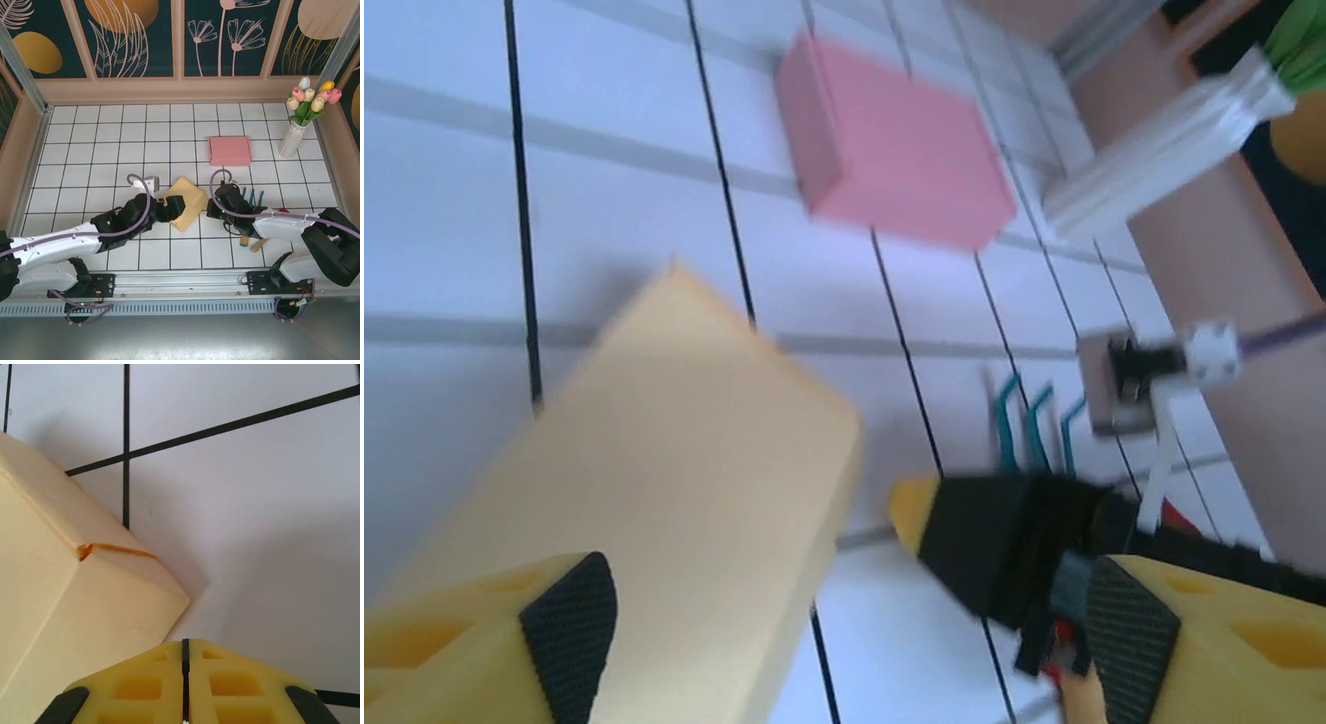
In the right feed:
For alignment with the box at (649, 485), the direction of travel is left.
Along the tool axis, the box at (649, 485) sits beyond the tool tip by 0.091 meters.
